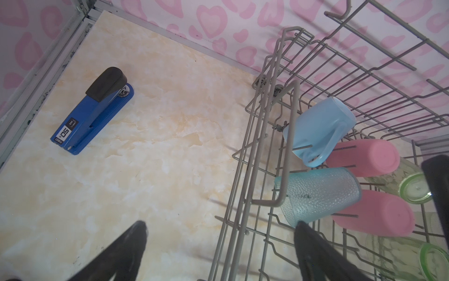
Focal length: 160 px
In the camera image, which one lacks the other on its left side: the light-blue mug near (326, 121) or the blue stapler? The blue stapler
In image coordinates where y increases downward, which object has the bigger y value: the pink tumbler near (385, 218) or the blue stapler? The pink tumbler
If the wrist rolled 180 degrees so the camera is upside down, would the blue stapler show up to the left or right of the light-blue mug? Right
Suppose the pink tumbler and a cup placed at the exact middle of the image trade positions. Which way does the pink tumbler travel, right or left? Left
Which side edge of the image, right or left, would the pink tumbler reach first if pushed sideways along the shortest route out? Right
